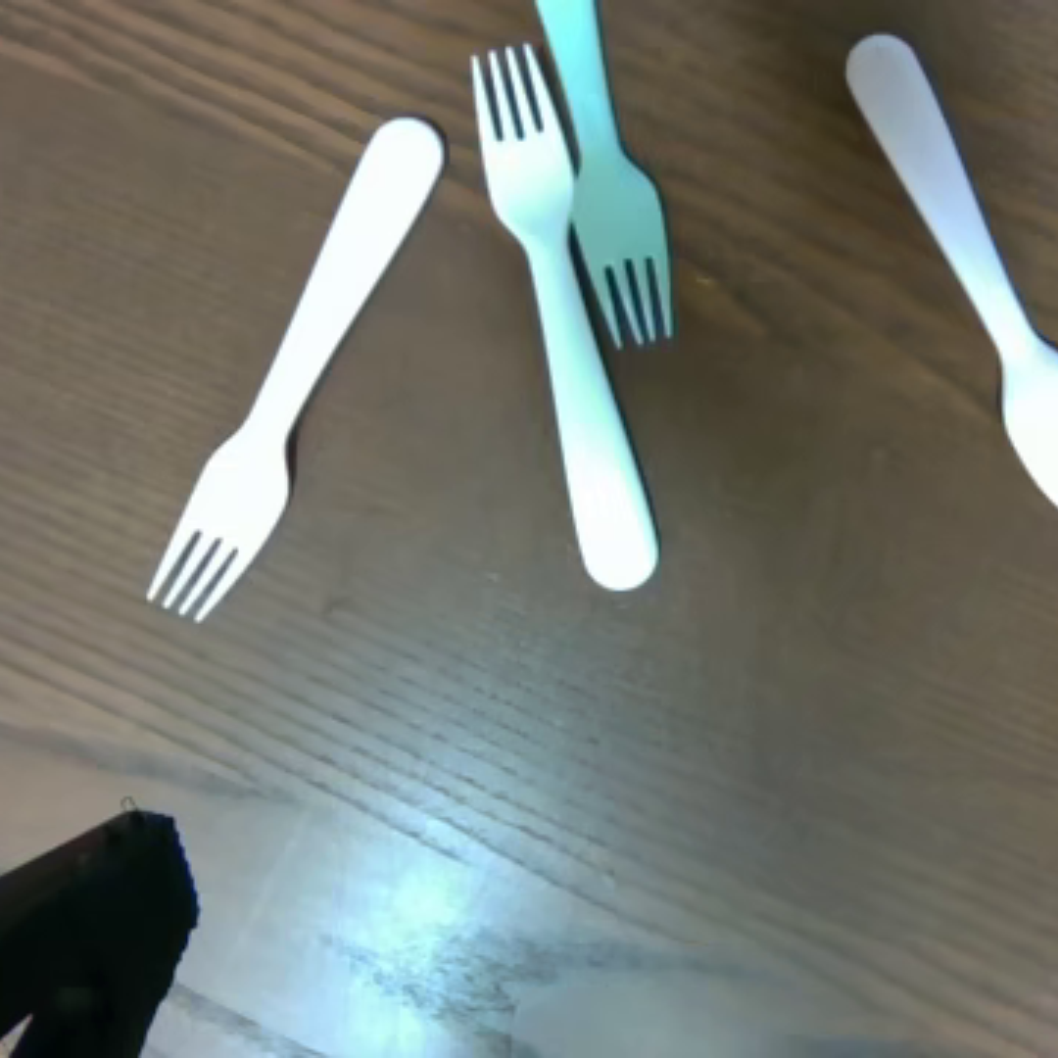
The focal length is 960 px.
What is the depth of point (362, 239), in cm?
28.6
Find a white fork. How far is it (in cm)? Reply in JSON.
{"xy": [239, 498], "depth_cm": 28.4}
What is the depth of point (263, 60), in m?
0.287
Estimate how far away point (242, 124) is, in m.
0.287
